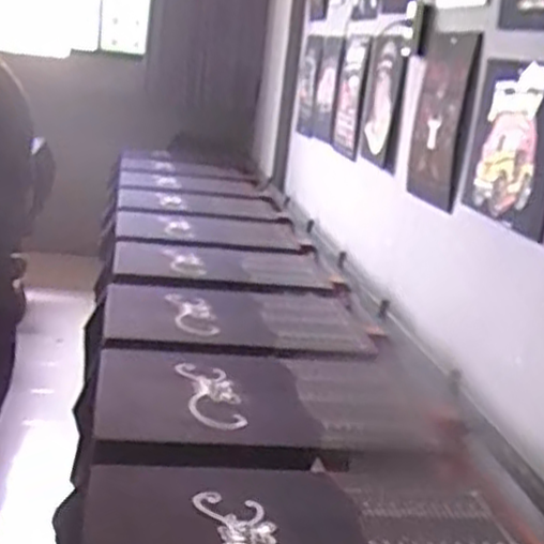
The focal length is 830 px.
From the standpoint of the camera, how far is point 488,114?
5.462ft

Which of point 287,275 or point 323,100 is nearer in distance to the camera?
point 287,275

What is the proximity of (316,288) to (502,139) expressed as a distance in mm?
764

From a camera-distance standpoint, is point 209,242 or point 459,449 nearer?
point 459,449

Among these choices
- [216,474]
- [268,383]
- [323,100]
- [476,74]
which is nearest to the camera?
[216,474]

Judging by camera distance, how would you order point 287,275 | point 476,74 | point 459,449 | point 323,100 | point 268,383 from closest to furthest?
point 459,449 → point 268,383 → point 476,74 → point 287,275 → point 323,100

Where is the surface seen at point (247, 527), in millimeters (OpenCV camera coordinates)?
(-32, 332, 1066)

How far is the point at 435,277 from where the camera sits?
202.8cm

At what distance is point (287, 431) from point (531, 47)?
84.1 cm

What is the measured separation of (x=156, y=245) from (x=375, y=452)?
1.127 metres

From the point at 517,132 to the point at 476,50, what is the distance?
0.280 metres

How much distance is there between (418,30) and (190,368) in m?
1.048

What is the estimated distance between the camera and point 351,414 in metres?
1.489

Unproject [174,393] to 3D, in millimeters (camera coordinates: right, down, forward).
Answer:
(-172, 213, 1439)

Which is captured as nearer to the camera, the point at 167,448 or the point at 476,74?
the point at 167,448

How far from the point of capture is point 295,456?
127.5 centimetres

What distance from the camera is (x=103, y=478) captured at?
1.230 m

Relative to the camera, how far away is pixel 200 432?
130.5 centimetres

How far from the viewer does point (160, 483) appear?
1225mm

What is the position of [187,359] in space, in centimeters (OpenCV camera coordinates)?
(-16.4, 17.0, 160.2)

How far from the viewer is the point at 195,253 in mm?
2332

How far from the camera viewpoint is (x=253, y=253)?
244.8 cm

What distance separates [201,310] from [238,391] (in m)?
0.411
